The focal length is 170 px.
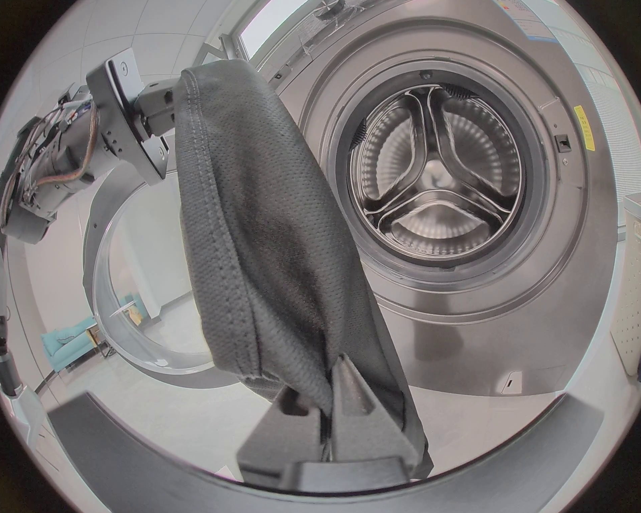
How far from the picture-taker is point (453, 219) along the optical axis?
407 millimetres

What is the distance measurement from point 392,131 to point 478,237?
0.395 metres

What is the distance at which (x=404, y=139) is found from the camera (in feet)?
1.348

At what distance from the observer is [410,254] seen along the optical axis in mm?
311

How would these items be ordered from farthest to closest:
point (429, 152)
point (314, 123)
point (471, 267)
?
point (429, 152)
point (314, 123)
point (471, 267)

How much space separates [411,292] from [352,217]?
16.9 cm

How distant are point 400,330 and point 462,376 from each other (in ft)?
0.565

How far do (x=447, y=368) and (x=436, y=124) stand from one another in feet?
1.886

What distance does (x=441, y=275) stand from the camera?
226 millimetres

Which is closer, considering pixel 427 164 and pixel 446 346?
pixel 446 346

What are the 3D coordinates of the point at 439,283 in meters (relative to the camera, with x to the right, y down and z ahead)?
(0.180, 0.040, 0.230)

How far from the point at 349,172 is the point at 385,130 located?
287 millimetres

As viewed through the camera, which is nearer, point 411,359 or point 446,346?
point 446,346

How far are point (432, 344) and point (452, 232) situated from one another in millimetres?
327

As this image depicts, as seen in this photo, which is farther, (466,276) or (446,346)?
(446,346)

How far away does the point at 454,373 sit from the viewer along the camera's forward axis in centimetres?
24.9

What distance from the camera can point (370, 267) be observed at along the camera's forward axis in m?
0.304

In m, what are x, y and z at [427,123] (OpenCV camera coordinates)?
(0.284, -0.356, 0.347)

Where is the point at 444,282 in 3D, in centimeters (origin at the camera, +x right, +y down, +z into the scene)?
(18.5, 3.8, 22.6)

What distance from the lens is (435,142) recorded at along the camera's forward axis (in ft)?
1.158

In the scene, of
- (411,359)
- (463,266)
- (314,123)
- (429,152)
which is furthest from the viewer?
(429,152)

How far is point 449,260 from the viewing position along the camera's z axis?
0.845ft

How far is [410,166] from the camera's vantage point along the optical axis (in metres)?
0.418
